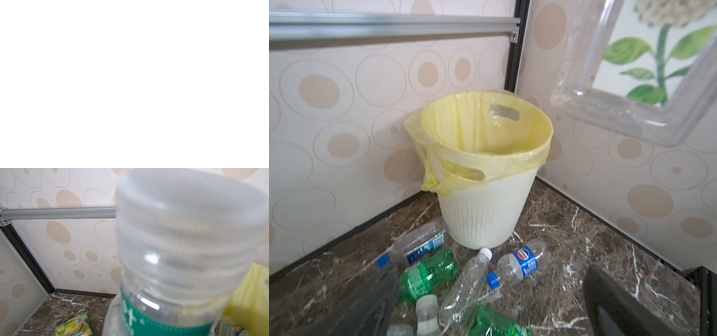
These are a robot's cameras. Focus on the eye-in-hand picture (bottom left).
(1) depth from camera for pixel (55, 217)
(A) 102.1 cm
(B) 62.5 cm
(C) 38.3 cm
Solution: B
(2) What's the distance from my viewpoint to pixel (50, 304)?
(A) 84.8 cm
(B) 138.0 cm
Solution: A
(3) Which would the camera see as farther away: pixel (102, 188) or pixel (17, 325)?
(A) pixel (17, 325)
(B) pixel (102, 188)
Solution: A
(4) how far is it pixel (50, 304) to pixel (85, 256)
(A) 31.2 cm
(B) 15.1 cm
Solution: A
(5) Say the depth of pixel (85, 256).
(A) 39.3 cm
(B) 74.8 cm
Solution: B
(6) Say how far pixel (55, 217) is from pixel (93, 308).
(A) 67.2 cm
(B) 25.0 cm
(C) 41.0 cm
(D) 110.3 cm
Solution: C
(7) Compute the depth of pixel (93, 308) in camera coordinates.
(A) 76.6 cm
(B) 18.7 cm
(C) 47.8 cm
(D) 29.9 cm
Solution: A
